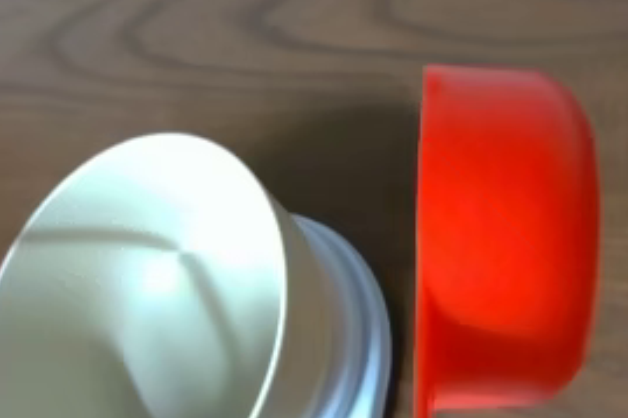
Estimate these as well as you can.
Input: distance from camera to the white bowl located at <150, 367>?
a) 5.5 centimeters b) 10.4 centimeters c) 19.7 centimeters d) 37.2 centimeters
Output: d
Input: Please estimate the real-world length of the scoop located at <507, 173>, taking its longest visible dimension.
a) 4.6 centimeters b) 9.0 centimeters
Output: a
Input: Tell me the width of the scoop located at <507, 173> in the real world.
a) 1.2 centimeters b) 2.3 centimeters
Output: b
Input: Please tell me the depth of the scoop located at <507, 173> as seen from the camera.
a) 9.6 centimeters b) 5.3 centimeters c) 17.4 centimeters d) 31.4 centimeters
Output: a
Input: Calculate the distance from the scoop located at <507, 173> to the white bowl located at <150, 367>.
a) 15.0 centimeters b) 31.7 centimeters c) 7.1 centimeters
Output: b
